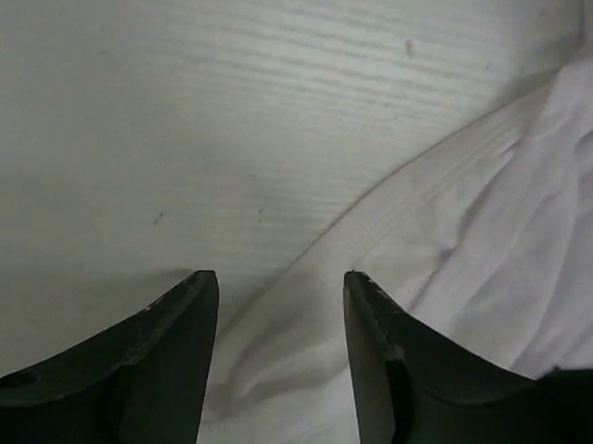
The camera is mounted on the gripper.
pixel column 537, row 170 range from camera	17.9cm
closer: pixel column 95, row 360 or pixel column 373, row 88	pixel column 95, row 360
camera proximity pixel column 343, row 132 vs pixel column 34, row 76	pixel column 34, row 76
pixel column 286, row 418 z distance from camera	17.1cm
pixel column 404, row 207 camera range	17.2cm
